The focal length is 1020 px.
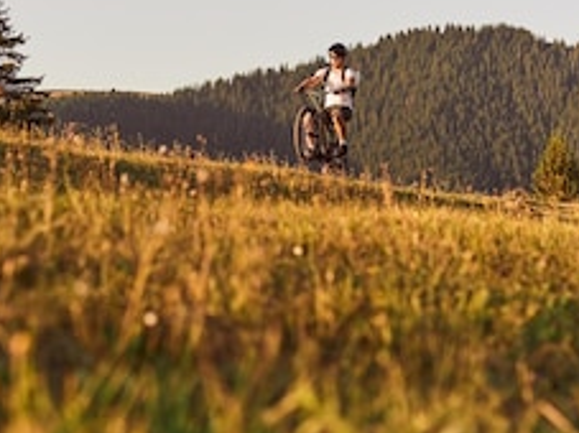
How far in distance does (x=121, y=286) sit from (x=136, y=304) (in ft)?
1.77

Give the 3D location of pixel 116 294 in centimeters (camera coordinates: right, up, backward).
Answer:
(-95, -43, -552)

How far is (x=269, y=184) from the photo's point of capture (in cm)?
1458

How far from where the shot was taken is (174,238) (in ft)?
23.1

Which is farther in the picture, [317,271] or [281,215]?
[281,215]

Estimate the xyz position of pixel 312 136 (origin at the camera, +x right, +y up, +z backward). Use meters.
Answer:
(0.43, 1.66, -21.22)

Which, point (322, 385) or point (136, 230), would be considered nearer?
point (322, 385)

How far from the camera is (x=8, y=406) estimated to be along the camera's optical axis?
3639 millimetres

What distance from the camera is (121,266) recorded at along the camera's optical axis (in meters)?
6.16

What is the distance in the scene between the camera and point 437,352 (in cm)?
583

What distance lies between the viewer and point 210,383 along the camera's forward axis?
4.42 metres

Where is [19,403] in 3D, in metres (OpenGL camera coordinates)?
(-0.96, -0.67, -3.57)

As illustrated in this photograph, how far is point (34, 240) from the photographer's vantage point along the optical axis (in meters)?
6.34

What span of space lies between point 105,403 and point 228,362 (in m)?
1.08

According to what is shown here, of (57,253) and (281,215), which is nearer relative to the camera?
(57,253)

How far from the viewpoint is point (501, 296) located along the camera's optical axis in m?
7.36

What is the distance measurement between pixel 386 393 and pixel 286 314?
1.18 metres

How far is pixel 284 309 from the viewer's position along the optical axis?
5.90m

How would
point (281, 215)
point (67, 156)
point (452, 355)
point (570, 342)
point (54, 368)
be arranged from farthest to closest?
point (67, 156)
point (281, 215)
point (570, 342)
point (452, 355)
point (54, 368)

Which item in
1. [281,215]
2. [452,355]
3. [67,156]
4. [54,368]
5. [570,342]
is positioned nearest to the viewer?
[54,368]

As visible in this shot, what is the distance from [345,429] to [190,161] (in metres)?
11.9

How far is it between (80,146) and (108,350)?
37.9 ft

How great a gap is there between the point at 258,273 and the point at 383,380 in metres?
1.36
